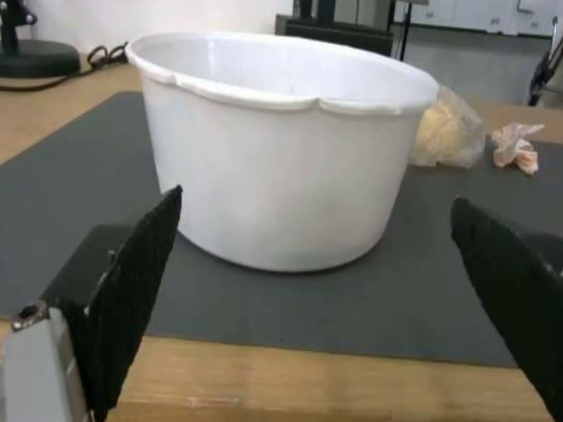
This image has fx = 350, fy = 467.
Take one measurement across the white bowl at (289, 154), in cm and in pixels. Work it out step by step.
Real size ≈ 16.5 cm
Opposite edges: (151, 141), (405, 166)
Size in pixels = √((405 - 151)² + (166 - 141)²) = 255 px
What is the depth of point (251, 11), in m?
0.769
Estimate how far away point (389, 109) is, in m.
0.191
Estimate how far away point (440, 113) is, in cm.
41.4
